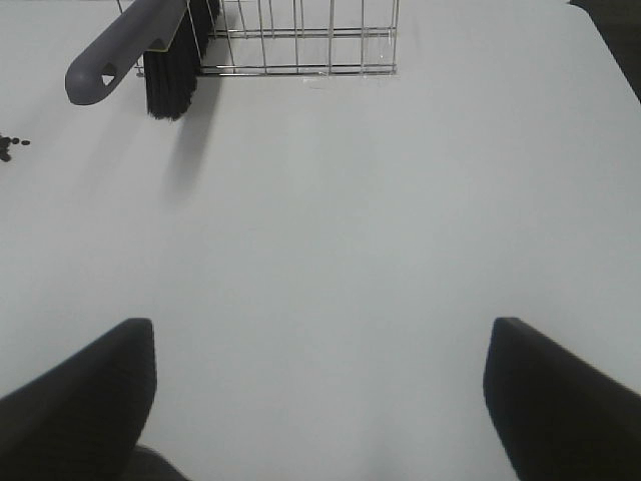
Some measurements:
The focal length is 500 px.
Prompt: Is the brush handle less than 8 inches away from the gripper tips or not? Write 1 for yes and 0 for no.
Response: 0

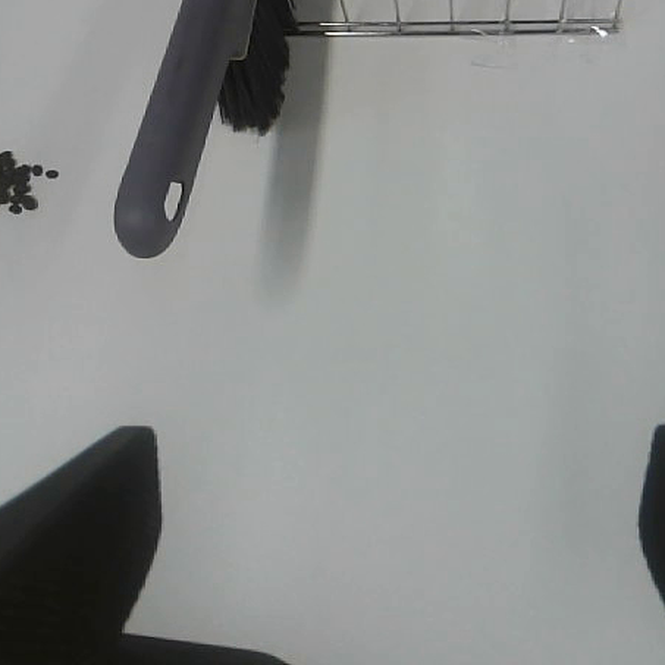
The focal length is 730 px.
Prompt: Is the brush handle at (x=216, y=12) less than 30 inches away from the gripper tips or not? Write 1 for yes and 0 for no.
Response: 1

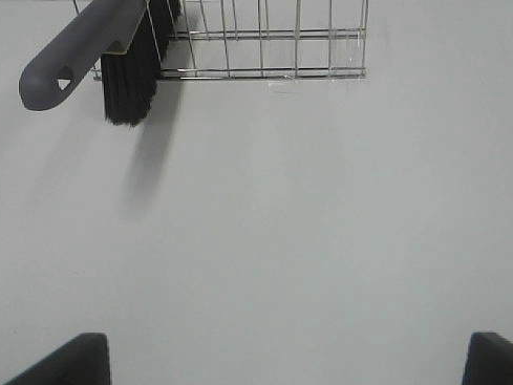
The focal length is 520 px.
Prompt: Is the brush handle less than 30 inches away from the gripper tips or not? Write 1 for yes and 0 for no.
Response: 1

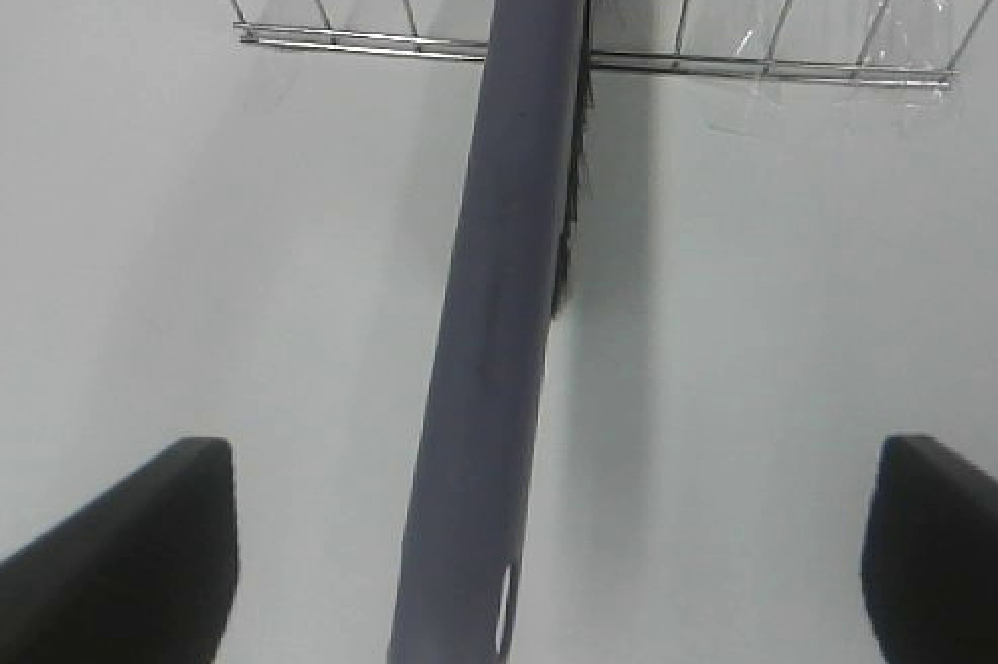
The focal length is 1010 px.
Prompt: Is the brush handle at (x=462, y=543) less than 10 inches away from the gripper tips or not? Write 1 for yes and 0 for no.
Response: 1

